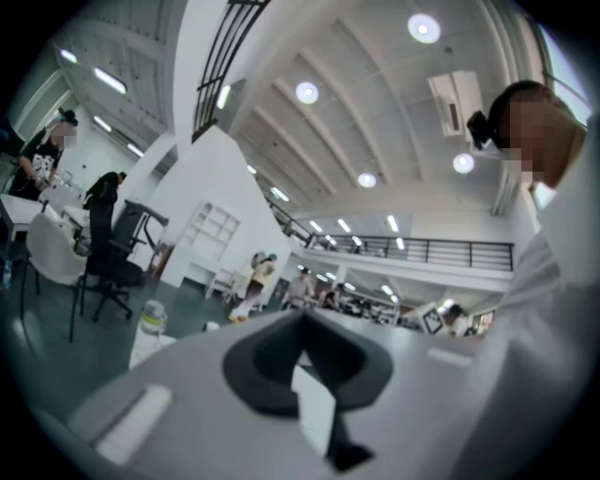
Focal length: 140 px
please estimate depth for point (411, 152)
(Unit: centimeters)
About 351.4 cm

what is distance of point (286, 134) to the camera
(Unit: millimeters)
About 4965 mm

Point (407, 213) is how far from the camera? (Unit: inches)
About 162.3 in

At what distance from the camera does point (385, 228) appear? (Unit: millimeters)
About 6809 mm

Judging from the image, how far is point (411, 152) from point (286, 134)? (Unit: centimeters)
About 468.0 cm

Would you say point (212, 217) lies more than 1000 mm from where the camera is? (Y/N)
Y

